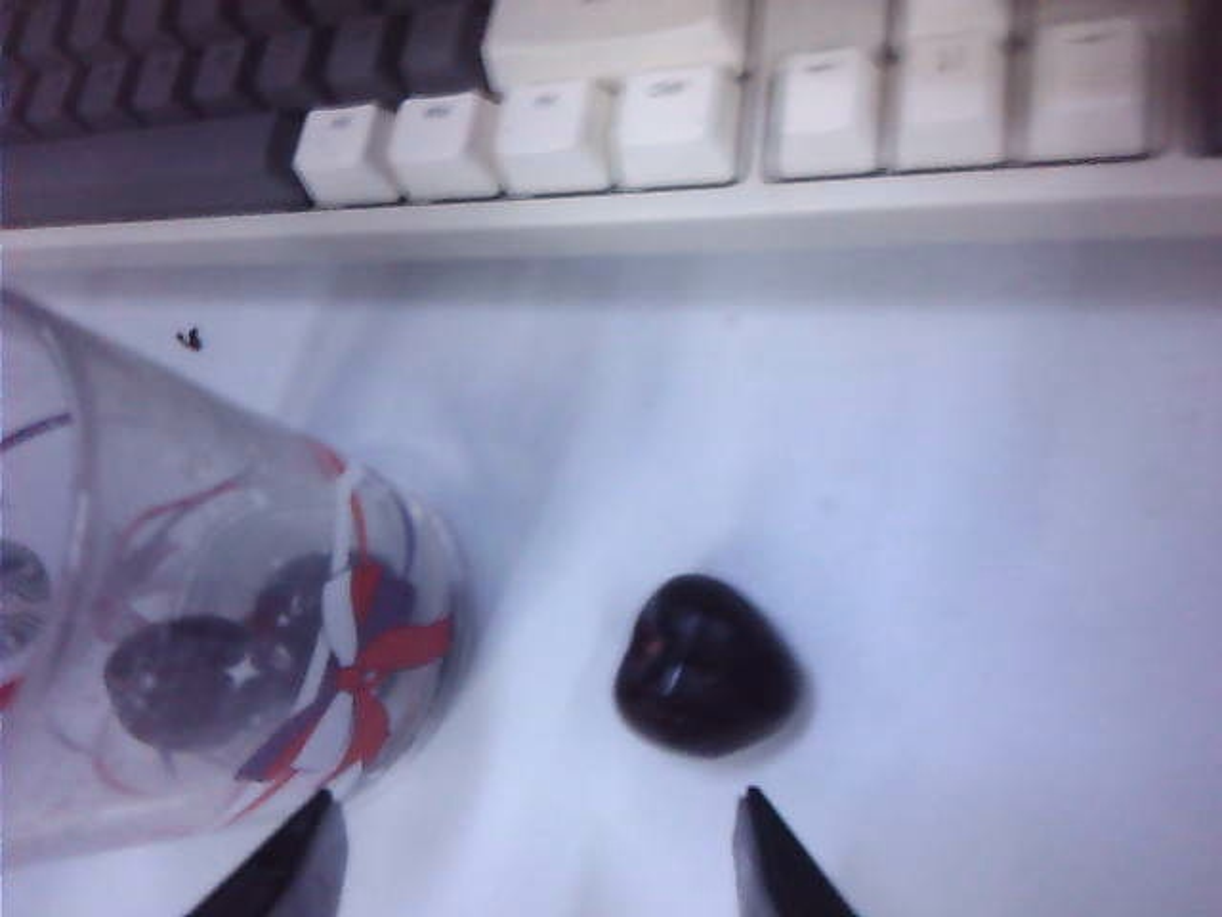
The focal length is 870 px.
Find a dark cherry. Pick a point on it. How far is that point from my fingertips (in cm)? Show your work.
Where the fingertips would meet: at (540, 794), depth ≈ 9.6 cm
Dark cherry: at (707, 682), depth ≈ 14.0 cm
Ahead = object depth − fingertip depth = 14.0 − 9.6 = 4.4 cm
Right of the fingertips ≈ 2.3 cm
Down from the fingertips ≈ 0.0 cm
Straight-line distance = √(ahead² + right² + down²) = √(4.4² + 2.3² + 0.0²) = 5.0 cm
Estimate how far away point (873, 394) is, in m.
0.164
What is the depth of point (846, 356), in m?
0.168
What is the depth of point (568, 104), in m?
0.159
